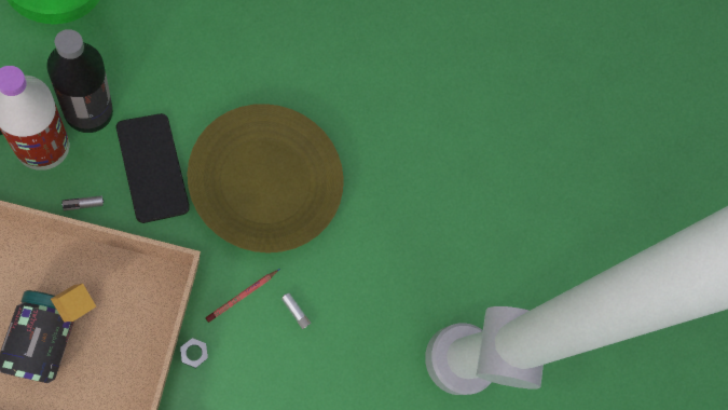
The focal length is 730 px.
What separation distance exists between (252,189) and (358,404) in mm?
322

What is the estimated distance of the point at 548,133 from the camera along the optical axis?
1.147m

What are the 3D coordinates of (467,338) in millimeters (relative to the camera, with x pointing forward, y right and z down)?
(928, 130, 168)

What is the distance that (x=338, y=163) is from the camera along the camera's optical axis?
1022 mm

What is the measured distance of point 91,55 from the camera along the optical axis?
83.8cm

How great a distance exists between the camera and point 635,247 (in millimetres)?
1127

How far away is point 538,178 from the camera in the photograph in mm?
1120

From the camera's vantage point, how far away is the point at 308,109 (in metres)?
1.060

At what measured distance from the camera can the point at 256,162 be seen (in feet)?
3.325

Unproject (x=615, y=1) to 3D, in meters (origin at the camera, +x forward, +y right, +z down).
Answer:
(1.253, 0.426, -0.345)

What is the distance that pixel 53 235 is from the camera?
0.920 meters

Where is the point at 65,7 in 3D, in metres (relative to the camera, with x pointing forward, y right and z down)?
(0.977, -0.409, -0.271)

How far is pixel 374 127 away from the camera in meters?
1.078

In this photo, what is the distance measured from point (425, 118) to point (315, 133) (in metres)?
0.180
